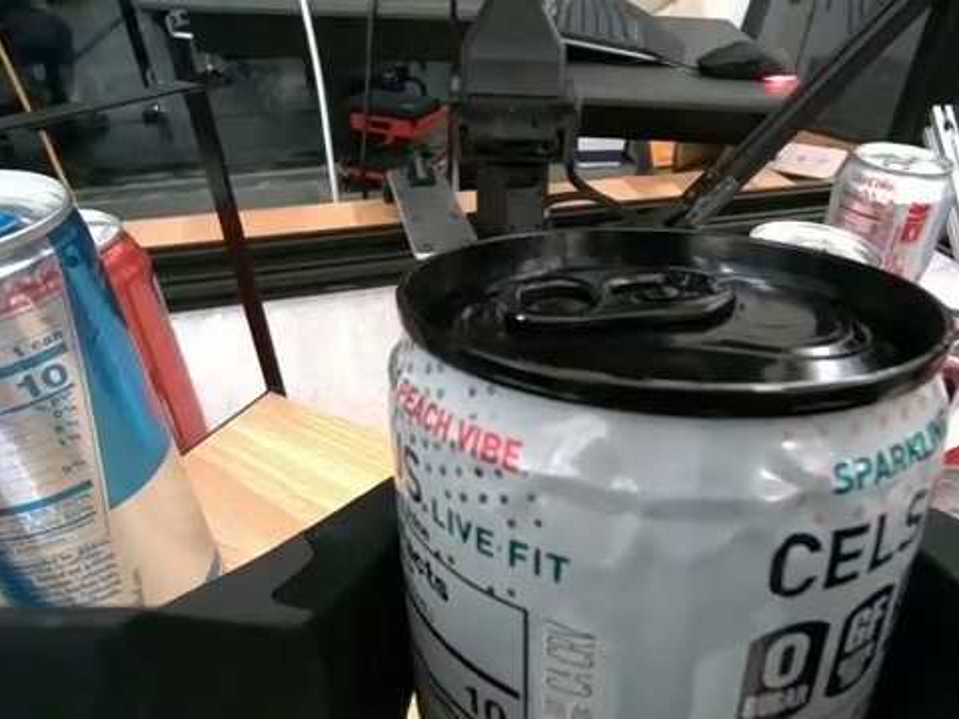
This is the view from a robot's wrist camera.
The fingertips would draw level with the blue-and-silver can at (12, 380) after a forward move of 2.4cm.
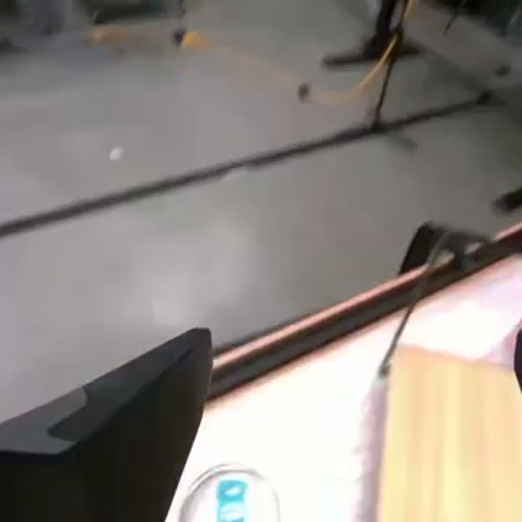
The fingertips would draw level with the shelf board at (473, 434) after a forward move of 20.7cm.
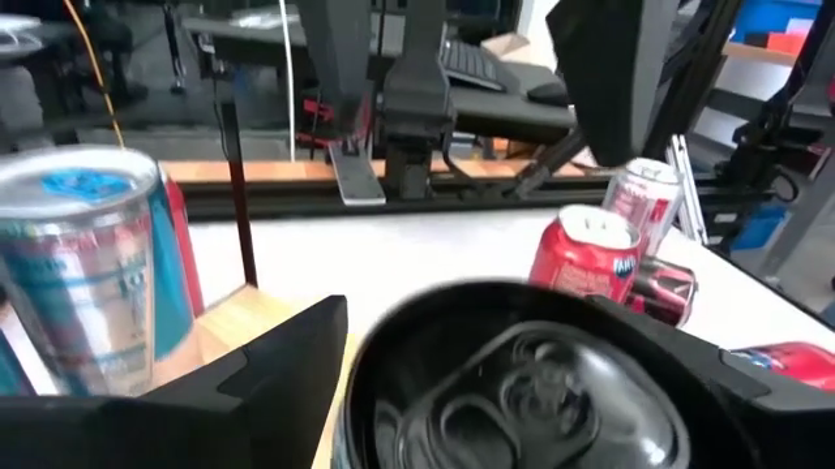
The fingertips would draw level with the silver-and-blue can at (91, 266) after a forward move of 2.5cm.
